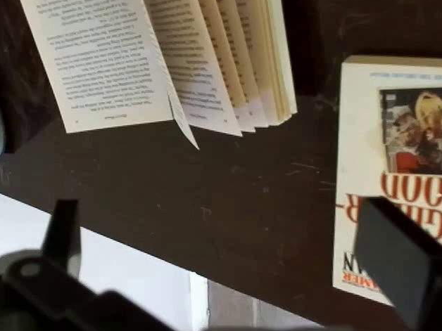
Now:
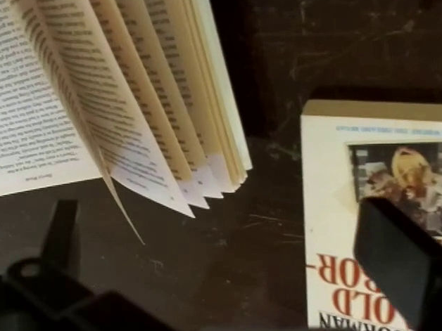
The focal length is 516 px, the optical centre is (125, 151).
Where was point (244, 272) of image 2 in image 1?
[283, 220]
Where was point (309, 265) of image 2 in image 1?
[338, 205]
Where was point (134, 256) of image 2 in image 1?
[187, 204]
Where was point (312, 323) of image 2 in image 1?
[338, 264]
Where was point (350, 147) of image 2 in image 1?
[381, 92]
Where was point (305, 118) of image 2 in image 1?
[345, 65]
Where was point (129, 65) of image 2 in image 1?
[205, 5]
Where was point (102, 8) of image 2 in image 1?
out of view
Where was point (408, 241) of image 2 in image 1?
on the gripper
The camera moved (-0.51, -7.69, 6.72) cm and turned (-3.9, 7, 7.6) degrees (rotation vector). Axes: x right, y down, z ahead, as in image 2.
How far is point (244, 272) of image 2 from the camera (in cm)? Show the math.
Match in image 1: (283, 220)
Lens distortion: small
Without the rotation = (283, 220) rotated by (3.9, -7, -7.6) degrees = (221, 166)
Shift in y = 166 − 272 = -106 px
Pixels from centre = 166 − 151 = 15 px
Depth = (focal length × move down − pixels from centre × move ahead) ÷ shift = (516 × (-7.69) − 15 × 6.72) ÷ (-106) = (-3968.04 − 100.8) ÷ (-106) = -4068.84 ÷ (-106) = 38.4 cm
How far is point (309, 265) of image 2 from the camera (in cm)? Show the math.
Match in image 1: (338, 205)
Lens distortion: small
Without the rotation = (338, 205) rotated by (3.9, -7, -7.6) degrees = (270, 145)
Shift in y = 145 − 265 = -120 px
Pixels from centre = 145 − 151 = -6 px
Depth = (focal length × move down − pixels from centre × move ahead) ÷ shift = (516 × (-7.69) − (-6) × 6.72) ÷ (-120) = (-3968.04 − (-40.32)) ÷ (-120) = -3927.72 ÷ (-120) = 32.7 cm
